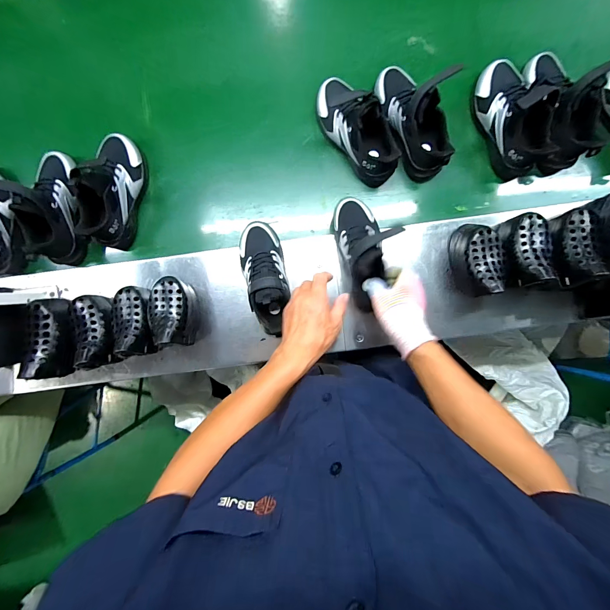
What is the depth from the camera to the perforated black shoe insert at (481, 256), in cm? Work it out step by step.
Opposite edges: (477, 224), (477, 296)
Actual span across the line of sight ≈ 13.2 cm
Span in the image = 296 − 224 = 72 px
Focal length ≈ 300 px
Depth = focal length × actual span / span in the image = 300 × 13.2 / 72 = 55.0 cm
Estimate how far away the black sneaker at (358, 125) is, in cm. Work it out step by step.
Opposite edges: (323, 82), (393, 172)
Actual span across the line of sight ≈ 21.3 cm
Span in the image = √((393 − 323)² + (172 − 82)²) = 114 px
Depth = focal length × actual span / span in the image = 300 × 21.3 / 114 = 56.1 cm
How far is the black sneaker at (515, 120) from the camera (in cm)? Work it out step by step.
Opposite edges: (505, 59), (505, 182)
Actual span across the line of sight ≈ 22.3 cm
Span in the image = 182 − 59 = 123 px
Depth = focal length × actual span / span in the image = 300 × 22.3 / 123 = 54.4 cm
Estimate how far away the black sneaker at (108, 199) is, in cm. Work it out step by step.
Opposite edges: (112, 133), (112, 248)
Actual span across the line of sight ≈ 22.0 cm
Span in the image = 248 − 133 = 115 px
Depth = focal length × actual span / span in the image = 300 × 22.0 / 115 = 57.4 cm
